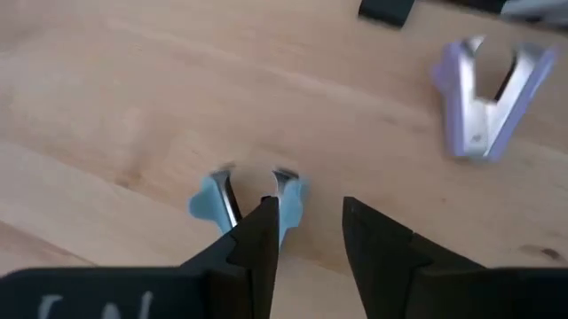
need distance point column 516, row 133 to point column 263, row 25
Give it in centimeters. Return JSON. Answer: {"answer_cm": 14.4}
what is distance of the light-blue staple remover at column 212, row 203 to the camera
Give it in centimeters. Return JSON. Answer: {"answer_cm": 13.3}
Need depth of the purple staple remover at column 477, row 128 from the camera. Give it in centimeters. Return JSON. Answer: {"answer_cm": 13.2}
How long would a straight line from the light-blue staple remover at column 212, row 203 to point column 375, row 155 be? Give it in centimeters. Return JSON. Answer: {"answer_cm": 8.5}
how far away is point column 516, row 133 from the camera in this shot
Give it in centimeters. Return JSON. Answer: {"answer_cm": 14.1}
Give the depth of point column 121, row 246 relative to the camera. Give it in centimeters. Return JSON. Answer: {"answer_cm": 16.2}
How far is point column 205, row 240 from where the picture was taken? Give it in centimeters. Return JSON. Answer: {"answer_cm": 15.6}
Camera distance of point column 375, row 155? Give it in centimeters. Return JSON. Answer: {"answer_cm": 14.9}
